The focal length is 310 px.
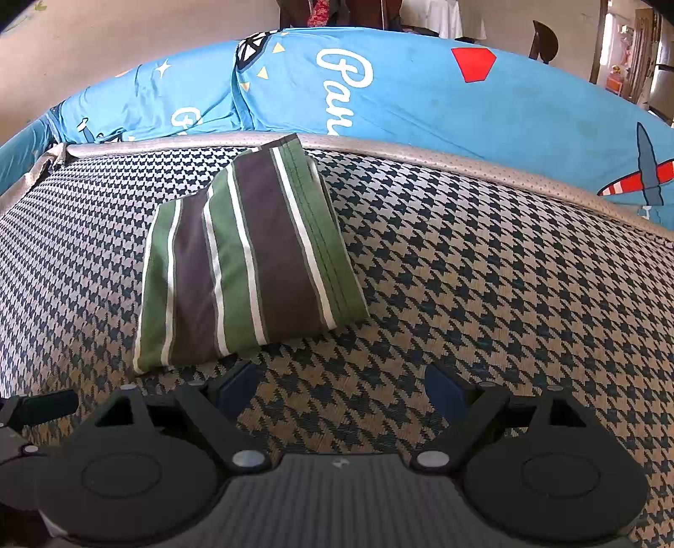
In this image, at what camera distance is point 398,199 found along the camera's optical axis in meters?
0.318

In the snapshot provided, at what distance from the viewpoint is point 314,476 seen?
0.050 m

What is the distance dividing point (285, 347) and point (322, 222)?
10.1 cm

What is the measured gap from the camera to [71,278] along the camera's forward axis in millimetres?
283

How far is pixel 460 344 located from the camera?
218mm

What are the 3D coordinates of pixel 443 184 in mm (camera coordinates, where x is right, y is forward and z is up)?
(121, 339, 127)

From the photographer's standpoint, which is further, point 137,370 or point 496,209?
point 496,209

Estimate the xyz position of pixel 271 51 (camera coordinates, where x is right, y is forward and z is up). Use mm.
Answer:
(-102, 361, 362)

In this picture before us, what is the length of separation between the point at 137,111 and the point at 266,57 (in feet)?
1.044

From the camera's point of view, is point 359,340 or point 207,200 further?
point 207,200

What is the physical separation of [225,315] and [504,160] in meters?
0.385

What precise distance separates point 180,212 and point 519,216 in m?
0.366

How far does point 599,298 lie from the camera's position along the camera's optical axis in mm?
225

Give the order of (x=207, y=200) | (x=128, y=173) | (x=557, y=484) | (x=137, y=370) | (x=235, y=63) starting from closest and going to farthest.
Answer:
(x=557, y=484) → (x=137, y=370) → (x=207, y=200) → (x=235, y=63) → (x=128, y=173)

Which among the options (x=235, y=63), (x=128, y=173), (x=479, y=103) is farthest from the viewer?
(x=128, y=173)

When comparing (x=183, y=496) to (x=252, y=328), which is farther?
(x=252, y=328)

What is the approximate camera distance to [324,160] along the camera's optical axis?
376 millimetres

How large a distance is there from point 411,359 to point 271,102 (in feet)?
1.356

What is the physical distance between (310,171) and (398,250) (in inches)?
4.31

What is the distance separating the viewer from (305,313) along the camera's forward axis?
0.210 meters

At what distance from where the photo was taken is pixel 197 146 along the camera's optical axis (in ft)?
1.462

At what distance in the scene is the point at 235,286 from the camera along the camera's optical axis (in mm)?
233

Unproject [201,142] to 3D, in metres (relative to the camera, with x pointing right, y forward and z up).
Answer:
(-0.231, 0.444, 0.251)
